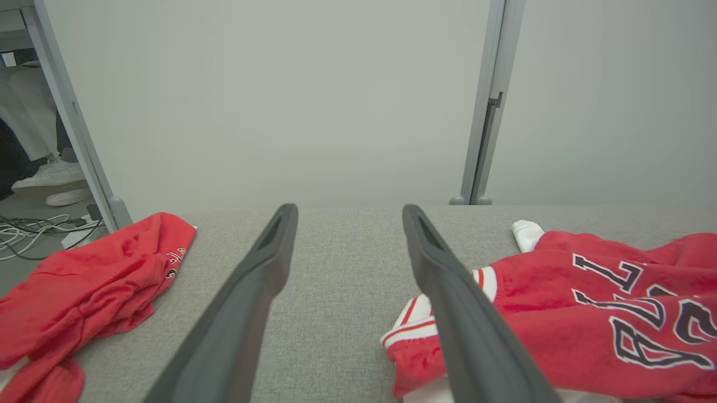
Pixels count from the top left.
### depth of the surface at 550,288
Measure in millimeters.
217 mm

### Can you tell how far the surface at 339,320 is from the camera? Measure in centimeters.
23.6 cm

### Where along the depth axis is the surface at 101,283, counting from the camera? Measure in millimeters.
230 mm

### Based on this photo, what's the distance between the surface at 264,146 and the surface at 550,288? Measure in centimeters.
64.3 cm

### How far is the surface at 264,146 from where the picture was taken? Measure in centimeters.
68.9 cm

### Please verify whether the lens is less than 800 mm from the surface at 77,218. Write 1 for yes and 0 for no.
0

